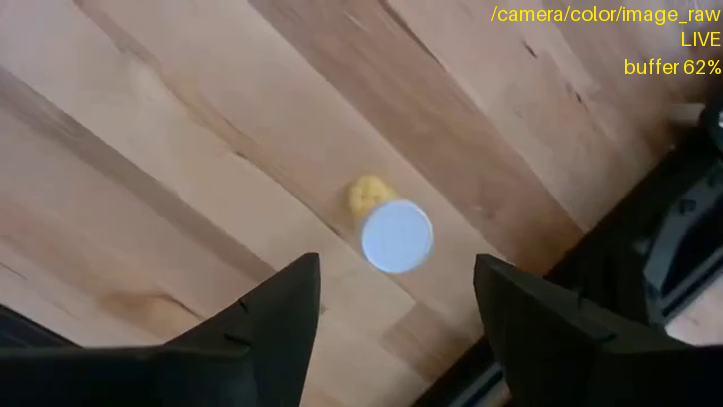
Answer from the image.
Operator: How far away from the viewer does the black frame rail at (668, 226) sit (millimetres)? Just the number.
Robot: 189
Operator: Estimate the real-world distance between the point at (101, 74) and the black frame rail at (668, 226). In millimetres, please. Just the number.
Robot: 281
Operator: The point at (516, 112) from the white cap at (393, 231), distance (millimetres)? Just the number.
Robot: 106
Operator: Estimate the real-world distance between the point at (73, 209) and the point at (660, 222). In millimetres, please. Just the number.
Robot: 291
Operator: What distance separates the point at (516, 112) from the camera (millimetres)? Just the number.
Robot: 188
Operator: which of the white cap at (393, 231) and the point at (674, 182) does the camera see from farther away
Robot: point at (674, 182)
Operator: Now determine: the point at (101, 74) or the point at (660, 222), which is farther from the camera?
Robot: point at (660, 222)
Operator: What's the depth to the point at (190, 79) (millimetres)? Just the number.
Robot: 161
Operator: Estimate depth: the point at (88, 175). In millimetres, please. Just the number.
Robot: 165
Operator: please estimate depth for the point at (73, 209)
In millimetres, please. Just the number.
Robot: 168
